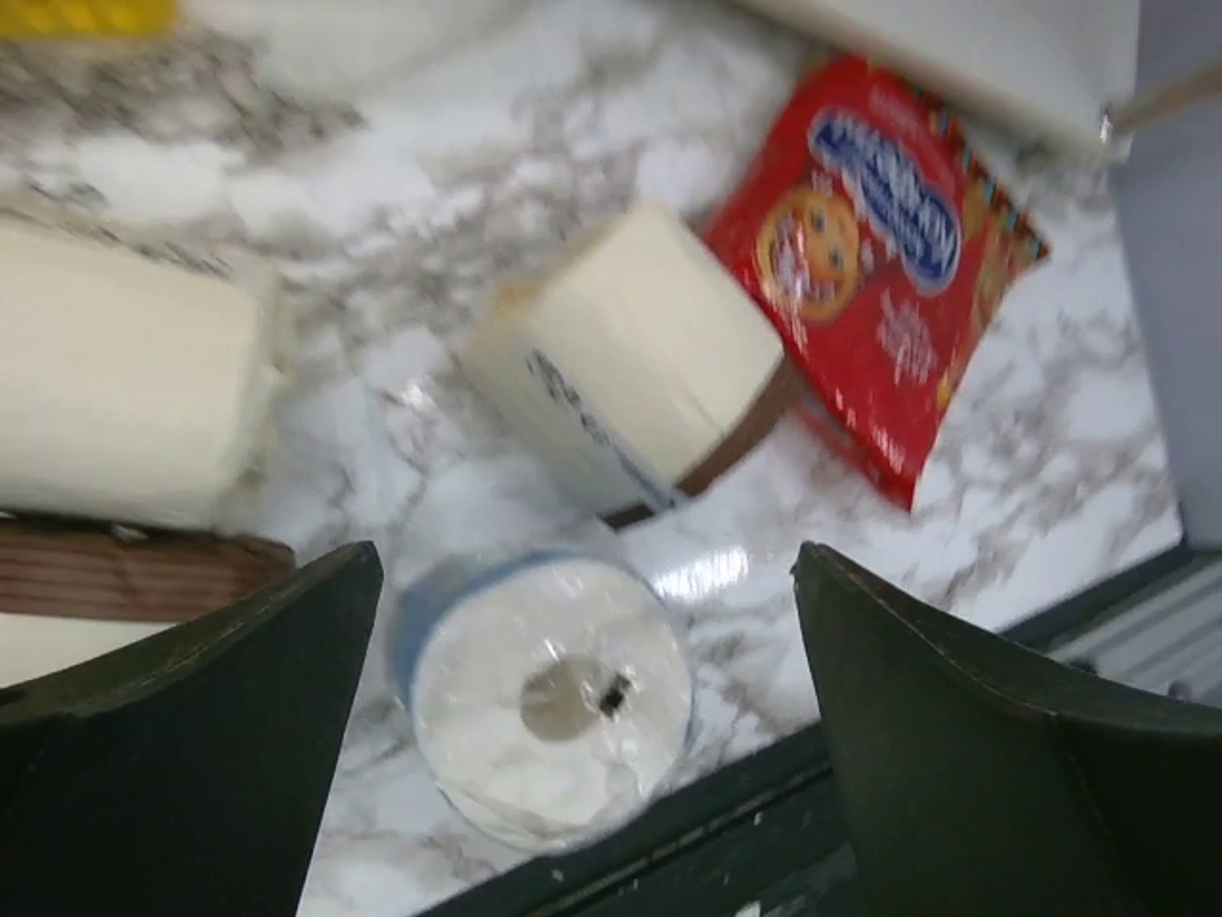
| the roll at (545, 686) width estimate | 10.9 cm |
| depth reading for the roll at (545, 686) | 29.1 cm |
